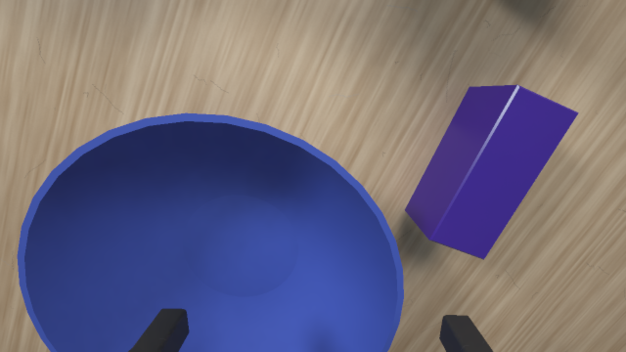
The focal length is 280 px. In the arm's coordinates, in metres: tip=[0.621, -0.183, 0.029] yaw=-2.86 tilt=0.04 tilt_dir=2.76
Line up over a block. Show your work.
Block: at (486, 165)
Where the gripper would land: (311, 239)
Error right in the picture ~ 0.079 m
Error up in the picture ~ 0.057 m
Picture right, in the arm's axes = (cos(yaw), sin(yaw)) = (cos(-2.86), sin(-2.86)) = (-0.961, -0.278)
Picture up, in the arm's axes = (-sin(yaw), cos(yaw)) = (0.278, -0.961)
Move = error right * picture right + error up * picture up = 0.079 * (-0.961, -0.278) + 0.057 * (0.278, -0.961) = (-0.060, -0.077) m
New position = tip + move = (0.621, -0.183) + (-0.060, -0.077) = (0.561, -0.260) m
Length of the move = sqrt((-0.060)**2 + (-0.077)**2) = 0.098 m
Lined up to begin with (within 0.02 m)? 0.098 >= 0.02, so no
